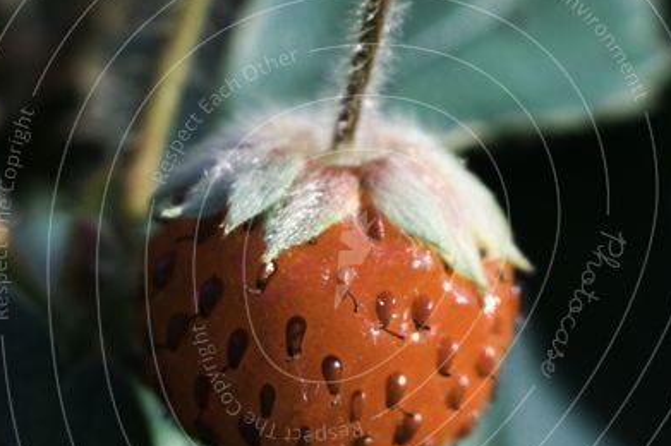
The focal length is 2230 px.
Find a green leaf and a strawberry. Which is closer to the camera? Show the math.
Green leaf: at (474, 16), depth ~ 15.4 cm
Strawberry: at (328, 302), depth ~ 11.4 cm
Depths: 11.4 < 15.4
Closer: strawberry
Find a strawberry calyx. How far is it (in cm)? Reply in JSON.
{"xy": [345, 189], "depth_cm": 11.5}
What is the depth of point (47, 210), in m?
0.143
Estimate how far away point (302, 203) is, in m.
0.114
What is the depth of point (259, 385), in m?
0.116
